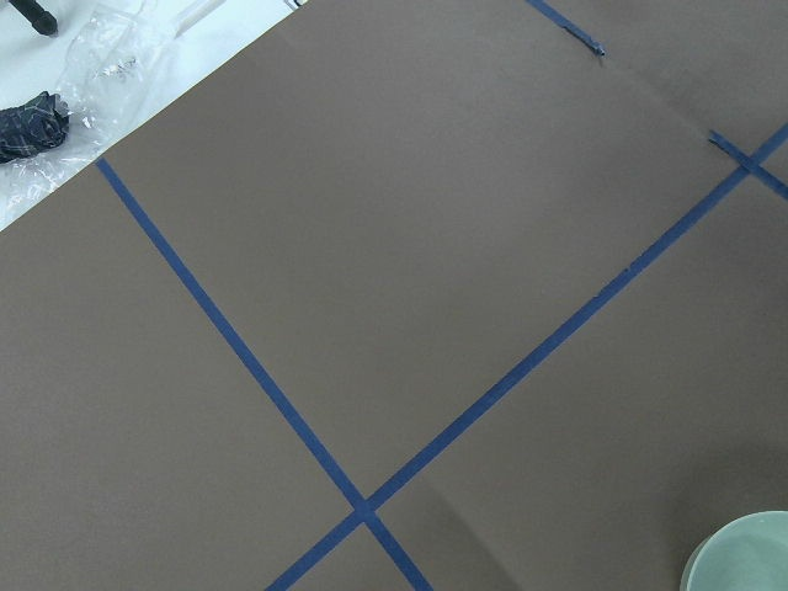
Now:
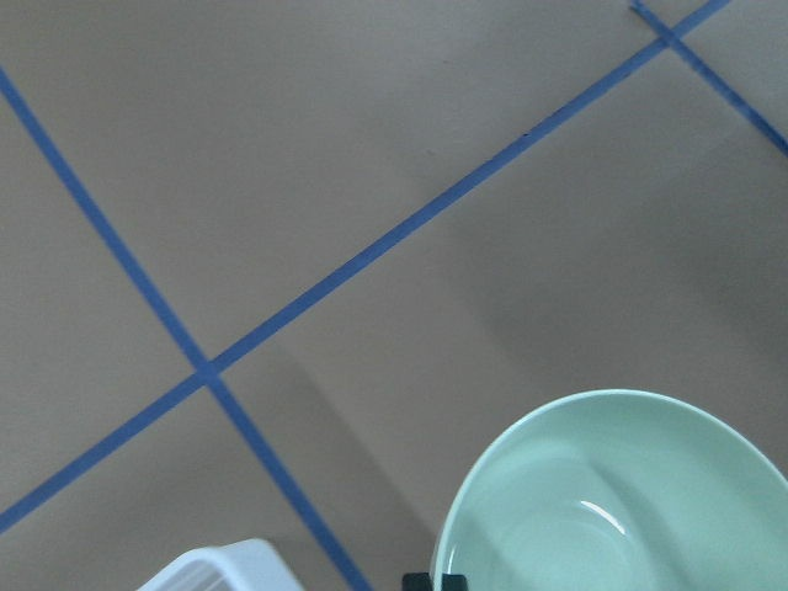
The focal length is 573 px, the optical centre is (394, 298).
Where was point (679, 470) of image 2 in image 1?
out of view
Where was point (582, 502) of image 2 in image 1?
out of view
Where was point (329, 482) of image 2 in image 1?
out of view
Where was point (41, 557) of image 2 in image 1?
out of view
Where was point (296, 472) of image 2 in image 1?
out of view
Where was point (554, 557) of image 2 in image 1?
out of view
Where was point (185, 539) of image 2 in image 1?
out of view
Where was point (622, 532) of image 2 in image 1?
out of view
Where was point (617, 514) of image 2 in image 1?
out of view
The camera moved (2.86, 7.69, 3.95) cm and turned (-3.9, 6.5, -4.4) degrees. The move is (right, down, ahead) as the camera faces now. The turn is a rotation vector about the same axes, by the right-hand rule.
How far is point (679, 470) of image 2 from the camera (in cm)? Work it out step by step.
Same point in image 1: out of view, so can't triangulate
Depth by eye: about 21.5 cm
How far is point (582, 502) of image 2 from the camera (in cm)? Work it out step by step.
Same point in image 1: out of view, so can't triangulate
Depth by eye: about 22.8 cm
